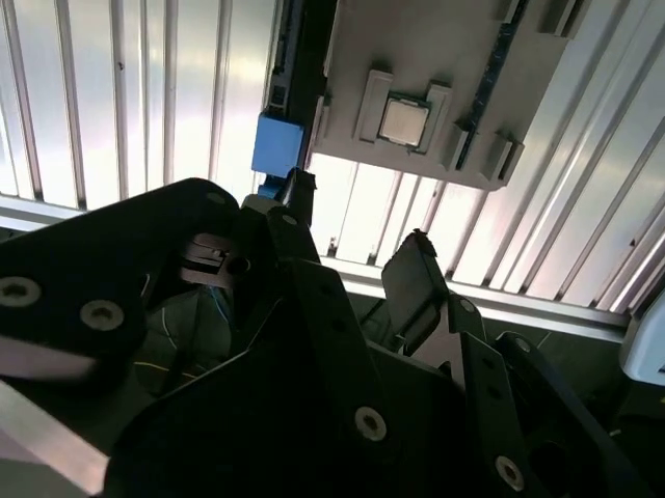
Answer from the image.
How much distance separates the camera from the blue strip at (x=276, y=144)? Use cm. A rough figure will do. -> The depth is 19 cm.
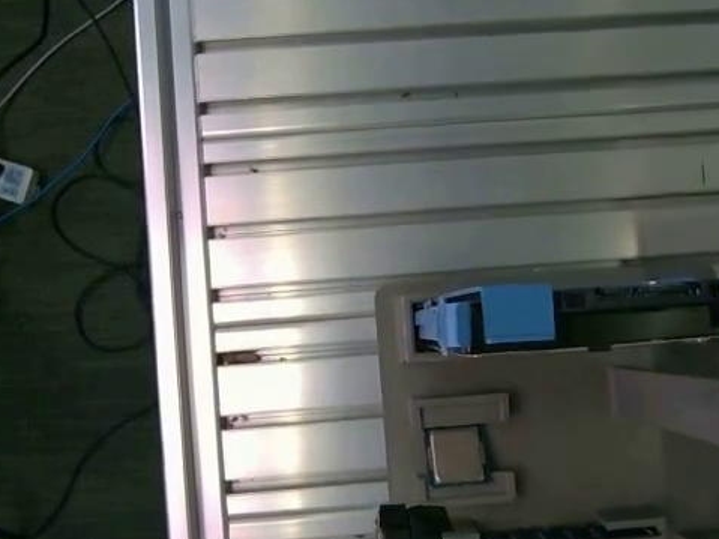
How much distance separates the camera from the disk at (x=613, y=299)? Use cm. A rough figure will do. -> The depth is 22 cm.
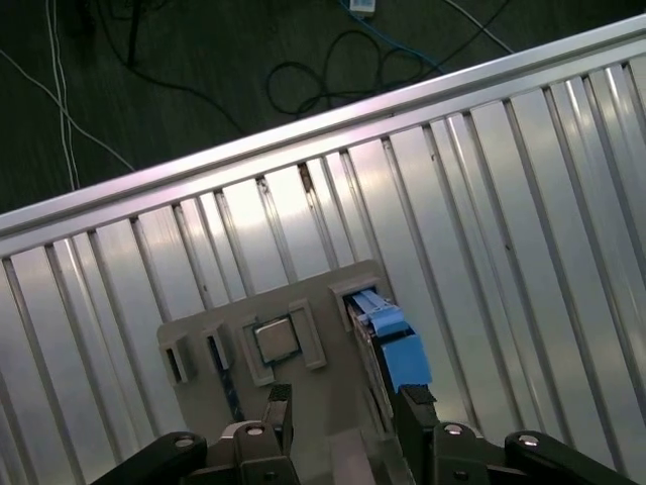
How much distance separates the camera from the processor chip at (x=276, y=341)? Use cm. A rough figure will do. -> The depth is 35 cm.
